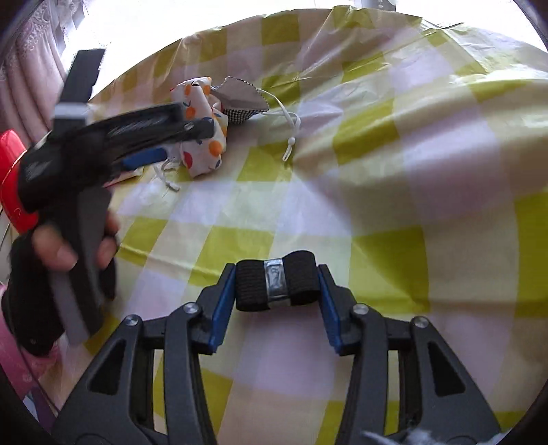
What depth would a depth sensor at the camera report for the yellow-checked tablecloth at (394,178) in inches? 4.4 inches
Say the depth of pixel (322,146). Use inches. 6.9 inches
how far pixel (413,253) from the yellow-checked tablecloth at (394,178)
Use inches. 1.8 inches
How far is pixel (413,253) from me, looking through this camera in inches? 4.0 inches
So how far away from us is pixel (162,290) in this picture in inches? 5.6 inches
